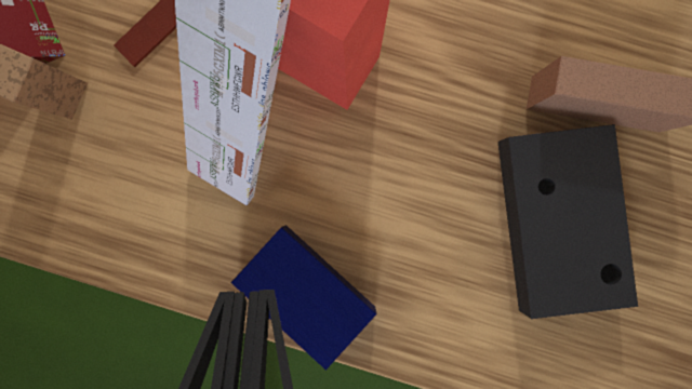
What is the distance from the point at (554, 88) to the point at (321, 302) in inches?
8.1
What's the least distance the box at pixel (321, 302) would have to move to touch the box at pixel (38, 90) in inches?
6.7
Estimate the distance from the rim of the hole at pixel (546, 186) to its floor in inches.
0.5
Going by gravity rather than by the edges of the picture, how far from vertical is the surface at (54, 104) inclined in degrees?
0
